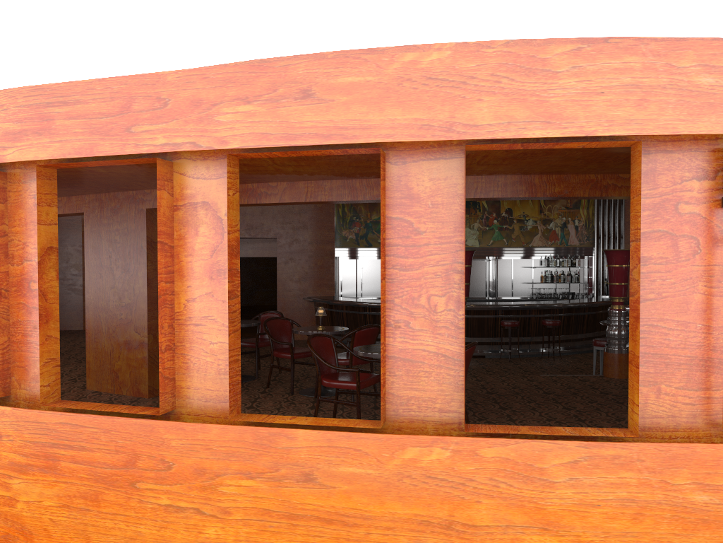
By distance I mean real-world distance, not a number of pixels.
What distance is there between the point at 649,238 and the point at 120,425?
9.91ft

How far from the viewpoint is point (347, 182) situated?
5915mm

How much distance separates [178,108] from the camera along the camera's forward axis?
3.36 m

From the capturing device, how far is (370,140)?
10.3ft

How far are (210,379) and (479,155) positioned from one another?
2.50m

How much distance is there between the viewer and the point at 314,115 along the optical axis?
10.5 feet

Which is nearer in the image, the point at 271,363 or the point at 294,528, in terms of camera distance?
the point at 294,528

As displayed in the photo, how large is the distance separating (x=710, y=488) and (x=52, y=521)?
3.58m

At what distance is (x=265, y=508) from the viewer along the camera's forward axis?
3312mm

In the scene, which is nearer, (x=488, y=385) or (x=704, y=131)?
(x=704, y=131)

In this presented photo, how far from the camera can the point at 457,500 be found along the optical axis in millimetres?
3121

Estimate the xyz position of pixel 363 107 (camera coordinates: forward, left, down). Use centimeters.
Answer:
(314, -1, -87)

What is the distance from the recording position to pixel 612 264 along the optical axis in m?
7.90

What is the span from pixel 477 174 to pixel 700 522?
338cm

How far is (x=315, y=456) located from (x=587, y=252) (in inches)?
521

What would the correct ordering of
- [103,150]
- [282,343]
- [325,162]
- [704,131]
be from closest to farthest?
[704,131] → [103,150] → [325,162] → [282,343]

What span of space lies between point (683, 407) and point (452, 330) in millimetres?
1228

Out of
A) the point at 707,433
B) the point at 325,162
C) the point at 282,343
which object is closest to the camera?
the point at 707,433

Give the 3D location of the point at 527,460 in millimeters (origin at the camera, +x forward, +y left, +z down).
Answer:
(3067, -811, 883)

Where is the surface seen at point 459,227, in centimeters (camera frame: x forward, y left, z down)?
(329, -51, -28)

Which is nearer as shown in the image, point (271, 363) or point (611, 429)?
point (611, 429)

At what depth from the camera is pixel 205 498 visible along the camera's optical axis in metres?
3.39

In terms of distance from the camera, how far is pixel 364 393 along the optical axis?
5.75 metres
